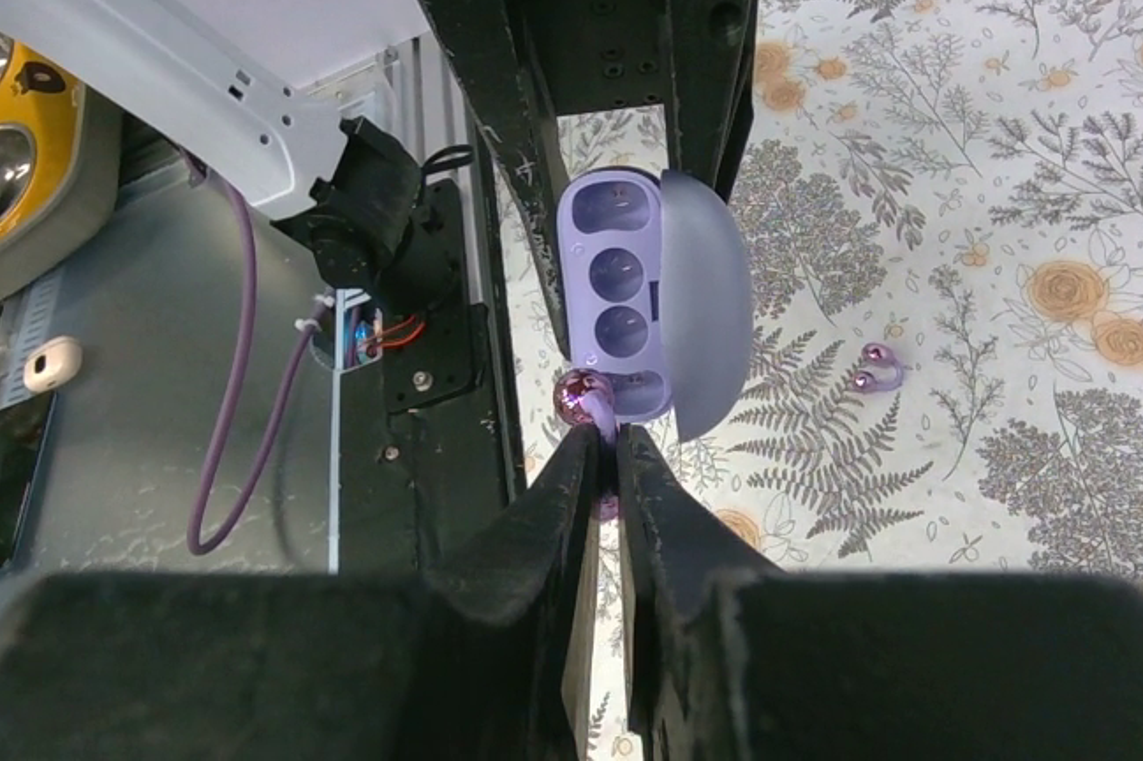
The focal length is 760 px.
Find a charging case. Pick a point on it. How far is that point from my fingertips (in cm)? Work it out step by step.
Where the fingertips would meet: at (609, 440), depth ~ 14.9 cm
Charging case: at (659, 277), depth ~ 16.5 cm
Ahead = object depth - fingertip depth = 16.5 - 14.9 = 1.6 cm
Right of the fingertips ~ 1.1 cm
Down from the fingertips ~ -3.3 cm
Straight-line distance = sqrt(ahead**2 + right**2 + down**2) = sqrt(1.6**2 + 1.1**2 + (-3.3)**2) = 3.8 cm
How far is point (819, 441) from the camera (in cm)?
43.2
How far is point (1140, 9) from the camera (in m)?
0.488
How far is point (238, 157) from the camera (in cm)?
42.3
